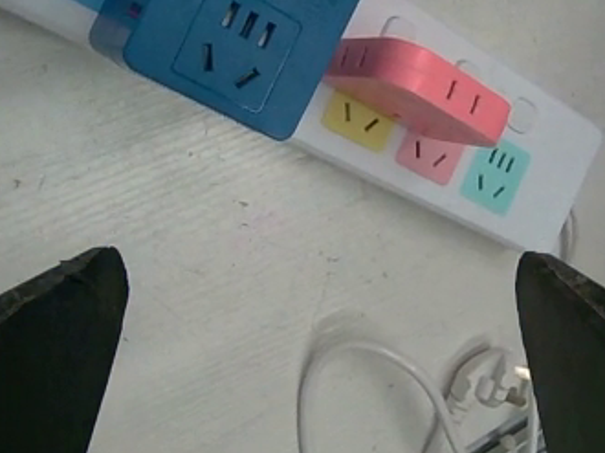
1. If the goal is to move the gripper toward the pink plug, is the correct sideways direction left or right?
right
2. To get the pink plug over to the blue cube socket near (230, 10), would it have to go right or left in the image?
left
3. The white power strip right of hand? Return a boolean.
true
